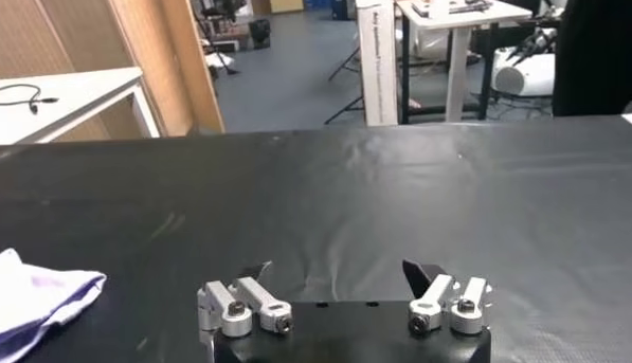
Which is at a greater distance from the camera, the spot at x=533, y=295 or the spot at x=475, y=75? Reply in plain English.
Of the pair the spot at x=533, y=295 and the spot at x=475, y=75, the one farther out is the spot at x=475, y=75.
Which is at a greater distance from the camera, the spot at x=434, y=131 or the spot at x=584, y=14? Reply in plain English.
Of the pair the spot at x=434, y=131 and the spot at x=584, y=14, the one farther out is the spot at x=584, y=14.
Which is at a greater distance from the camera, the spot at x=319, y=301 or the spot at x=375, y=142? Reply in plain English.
Of the pair the spot at x=319, y=301 and the spot at x=375, y=142, the one farther out is the spot at x=375, y=142.
